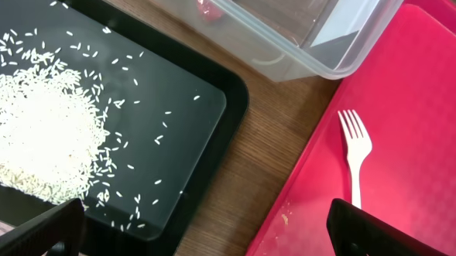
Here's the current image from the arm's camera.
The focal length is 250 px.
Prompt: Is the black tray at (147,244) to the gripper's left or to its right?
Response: left

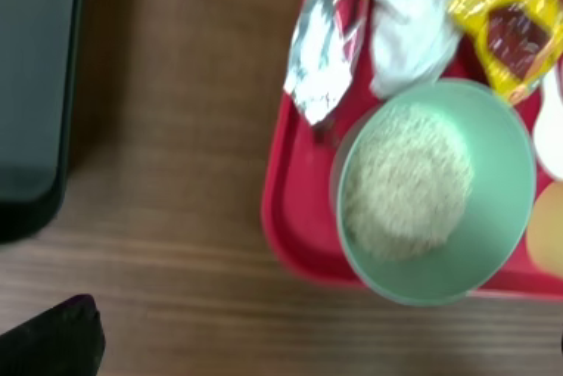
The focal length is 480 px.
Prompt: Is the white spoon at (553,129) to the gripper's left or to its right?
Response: right

